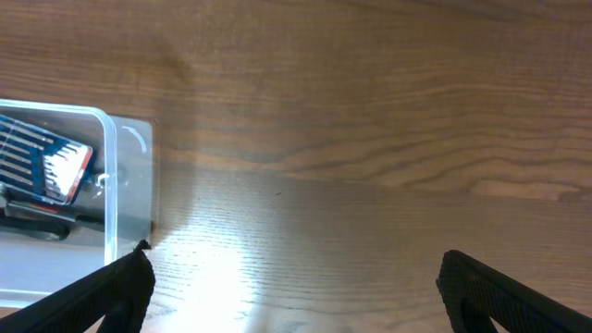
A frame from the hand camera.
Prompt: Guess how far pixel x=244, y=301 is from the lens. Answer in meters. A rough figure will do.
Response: about 0.37 meters

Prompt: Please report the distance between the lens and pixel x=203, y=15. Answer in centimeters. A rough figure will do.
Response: about 33 centimeters

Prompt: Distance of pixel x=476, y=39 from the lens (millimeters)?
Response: about 324 millimeters

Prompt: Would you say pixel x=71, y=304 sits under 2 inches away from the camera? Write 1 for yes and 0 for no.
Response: 0

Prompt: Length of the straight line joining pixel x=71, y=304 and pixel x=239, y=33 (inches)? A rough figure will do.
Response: about 13 inches

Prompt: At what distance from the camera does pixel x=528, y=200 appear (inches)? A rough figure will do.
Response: about 14 inches

